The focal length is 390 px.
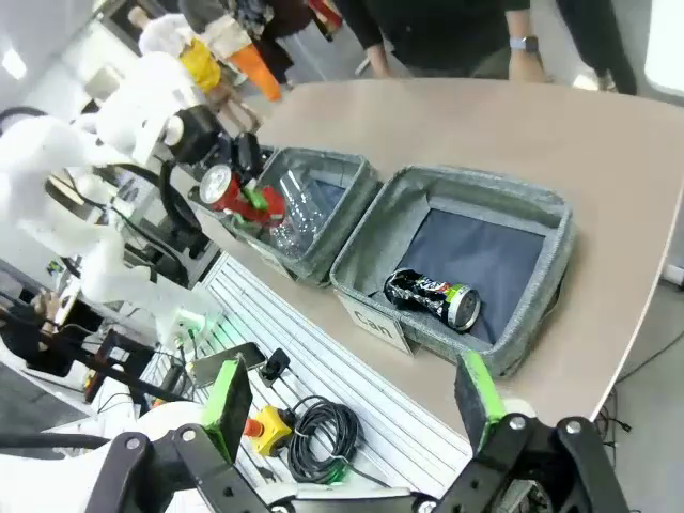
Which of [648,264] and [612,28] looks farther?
[612,28]

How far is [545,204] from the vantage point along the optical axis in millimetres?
425

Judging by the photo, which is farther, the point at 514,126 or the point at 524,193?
the point at 514,126

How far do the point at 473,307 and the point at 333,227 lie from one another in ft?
0.877

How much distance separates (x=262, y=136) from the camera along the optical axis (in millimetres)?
1186

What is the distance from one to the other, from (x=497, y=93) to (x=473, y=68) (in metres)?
0.179

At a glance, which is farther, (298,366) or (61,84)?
(61,84)

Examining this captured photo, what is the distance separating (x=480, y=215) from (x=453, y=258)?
0.077m

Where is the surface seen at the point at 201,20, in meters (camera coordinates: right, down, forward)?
(-1.089, -1.874, 2.427)

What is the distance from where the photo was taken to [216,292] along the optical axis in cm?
115.4

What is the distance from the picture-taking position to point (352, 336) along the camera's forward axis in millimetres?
589

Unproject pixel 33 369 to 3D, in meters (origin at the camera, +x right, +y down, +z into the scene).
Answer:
(-2.335, 0.792, 2.172)

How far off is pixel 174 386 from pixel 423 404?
81.6 centimetres

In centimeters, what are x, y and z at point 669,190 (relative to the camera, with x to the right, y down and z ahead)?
(44.3, -10.0, 38.3)

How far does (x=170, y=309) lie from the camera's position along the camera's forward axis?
1040 millimetres

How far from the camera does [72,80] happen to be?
4.218 metres

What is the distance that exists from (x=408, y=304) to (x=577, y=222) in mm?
261

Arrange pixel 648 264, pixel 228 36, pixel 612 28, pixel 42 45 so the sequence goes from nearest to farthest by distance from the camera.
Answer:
pixel 648 264 → pixel 612 28 → pixel 228 36 → pixel 42 45

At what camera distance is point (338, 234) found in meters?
0.635

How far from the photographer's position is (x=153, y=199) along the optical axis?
230.0 centimetres

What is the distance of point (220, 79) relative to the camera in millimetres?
3330

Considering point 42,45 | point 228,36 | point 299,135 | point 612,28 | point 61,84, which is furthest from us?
point 61,84

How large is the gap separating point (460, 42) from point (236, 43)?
2.475 m
